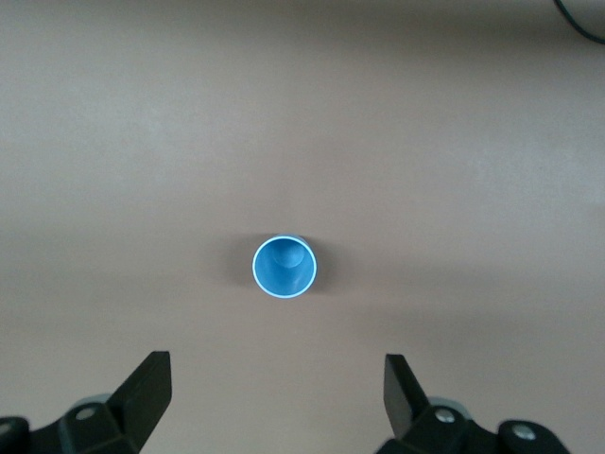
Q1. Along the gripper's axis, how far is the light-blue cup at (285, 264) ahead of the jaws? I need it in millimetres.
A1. 391 mm.

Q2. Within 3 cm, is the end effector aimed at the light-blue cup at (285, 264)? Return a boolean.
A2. False

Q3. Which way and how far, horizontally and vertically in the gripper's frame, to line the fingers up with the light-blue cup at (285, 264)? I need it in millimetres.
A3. Left: 16 mm and down: 40 mm.

